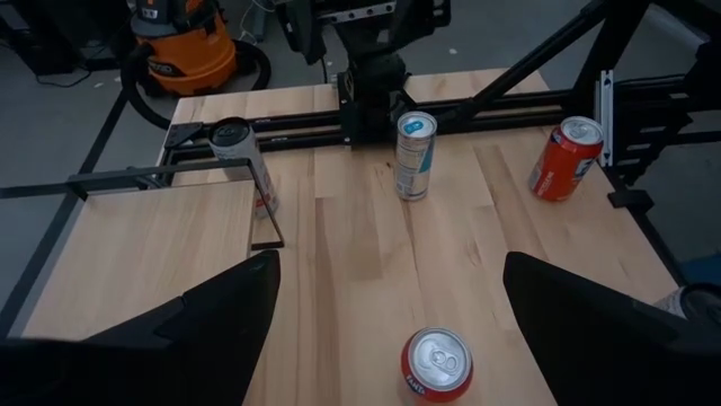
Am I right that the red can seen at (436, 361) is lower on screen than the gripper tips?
Yes

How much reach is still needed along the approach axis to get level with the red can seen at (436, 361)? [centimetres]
Roughly 15.8 cm

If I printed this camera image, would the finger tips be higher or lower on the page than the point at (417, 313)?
Higher

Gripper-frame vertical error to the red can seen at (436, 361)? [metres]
Down by 0.182 m

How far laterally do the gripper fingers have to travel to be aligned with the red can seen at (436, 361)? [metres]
Right by 0.054 m

